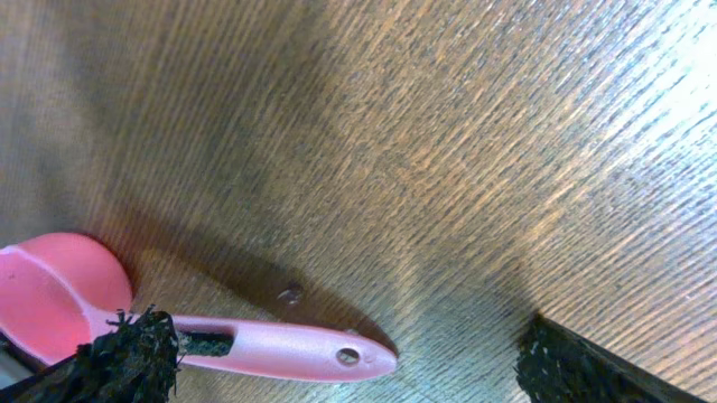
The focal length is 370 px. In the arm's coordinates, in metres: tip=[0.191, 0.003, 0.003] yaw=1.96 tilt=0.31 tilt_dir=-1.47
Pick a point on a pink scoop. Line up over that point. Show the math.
Pink scoop: pixel (71, 286)
Where the gripper would land: (369, 301)
Gap right in the picture ≈ -0.093 m
Gap up in the picture ≈ 0.000 m
Picture right, in the arm's axes = (cos(yaw), sin(yaw)) = (cos(1.96), sin(1.96)) = (-0.379, 0.925)
Picture up, in the arm's axes = (-sin(yaw), cos(yaw)) = (-0.925, -0.379)
Move = gap right * picture right + gap up * picture up = -0.093 * (-0.379, 0.925) + 0.000 * (-0.925, -0.379) = (0.035, -0.086) m
Goal = tip + move = (0.191, 0.003) + (0.035, -0.086) = (0.226, -0.083) m
Distance to move = sqrt(0.035^2 + (-0.086)^2) = 0.093 m
Lined up before moving (within 0.02 m)? 0.093 >= 0.02, so no
